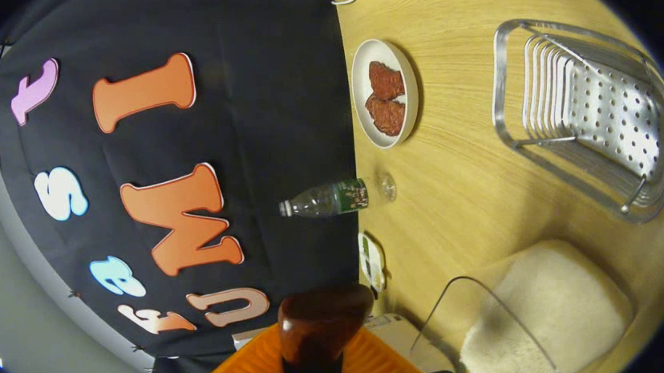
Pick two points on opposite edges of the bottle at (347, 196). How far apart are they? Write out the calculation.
True span ~ 21.6 cm
Opposite edges: (279, 210), (394, 187)
Span in pixels = sqrt((394 - 279)**2 + (210 - 187)**2) = 117 px
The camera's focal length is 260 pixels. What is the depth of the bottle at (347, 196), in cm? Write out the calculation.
Distance = focal length * true span / span in pixels = 260 * 21.6 / 117 = 48.0 cm
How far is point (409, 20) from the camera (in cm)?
23.7
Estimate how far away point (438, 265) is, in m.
0.380
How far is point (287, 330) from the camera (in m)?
0.083
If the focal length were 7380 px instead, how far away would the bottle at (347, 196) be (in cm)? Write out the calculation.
Distance = focal length * true span / span in pixels = 7380 * 21.6 / 117 = 1362.5 cm
